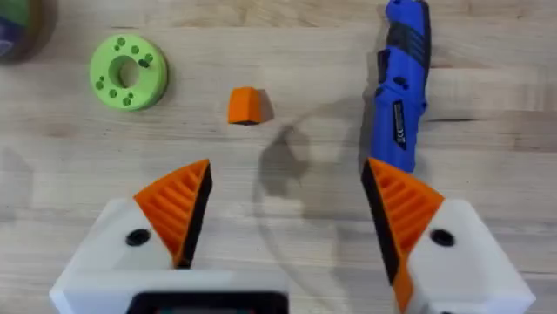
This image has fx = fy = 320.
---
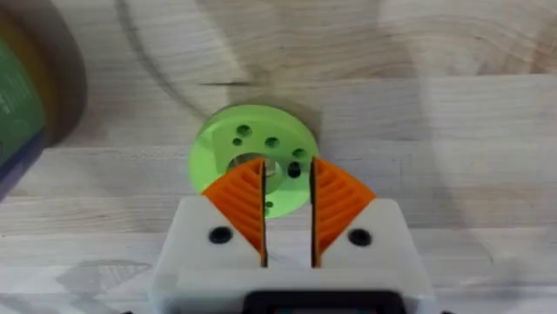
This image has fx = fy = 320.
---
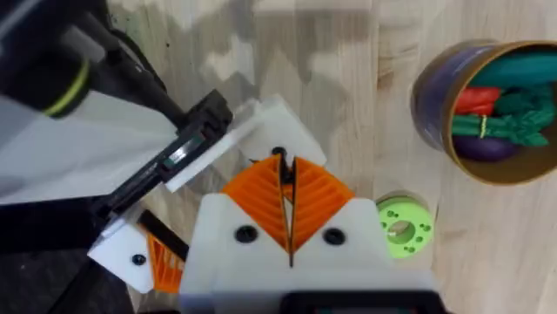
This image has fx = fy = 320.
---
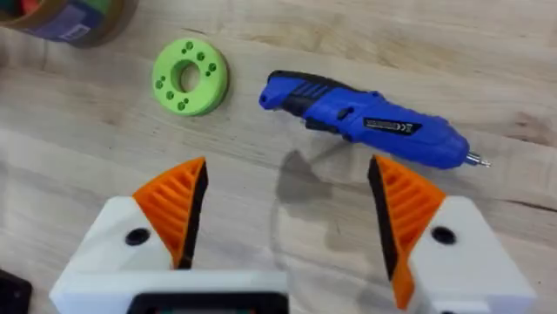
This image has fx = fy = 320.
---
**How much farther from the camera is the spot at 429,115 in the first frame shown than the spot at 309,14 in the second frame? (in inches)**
7.5 inches

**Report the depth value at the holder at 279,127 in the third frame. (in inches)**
7.8 inches

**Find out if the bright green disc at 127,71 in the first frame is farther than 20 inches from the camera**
No

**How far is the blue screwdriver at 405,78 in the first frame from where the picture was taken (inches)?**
12.8 inches

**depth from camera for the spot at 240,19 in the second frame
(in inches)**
6.9 inches

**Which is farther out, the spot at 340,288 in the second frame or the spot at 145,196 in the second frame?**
The spot at 145,196 in the second frame

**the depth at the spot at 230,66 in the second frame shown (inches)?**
7.5 inches

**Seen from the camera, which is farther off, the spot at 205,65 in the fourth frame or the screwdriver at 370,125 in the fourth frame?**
The spot at 205,65 in the fourth frame

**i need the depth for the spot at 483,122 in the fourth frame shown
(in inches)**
12.3 inches

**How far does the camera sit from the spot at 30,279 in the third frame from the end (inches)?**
12.5 inches

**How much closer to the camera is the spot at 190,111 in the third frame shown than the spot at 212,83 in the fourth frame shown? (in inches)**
5.8 inches

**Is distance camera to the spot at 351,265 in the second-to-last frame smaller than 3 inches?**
No

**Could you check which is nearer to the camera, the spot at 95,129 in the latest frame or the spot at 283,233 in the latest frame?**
The spot at 283,233 in the latest frame

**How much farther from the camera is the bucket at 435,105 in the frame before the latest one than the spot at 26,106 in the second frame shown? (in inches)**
6.1 inches

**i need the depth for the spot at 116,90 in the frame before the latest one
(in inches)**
6.8 inches

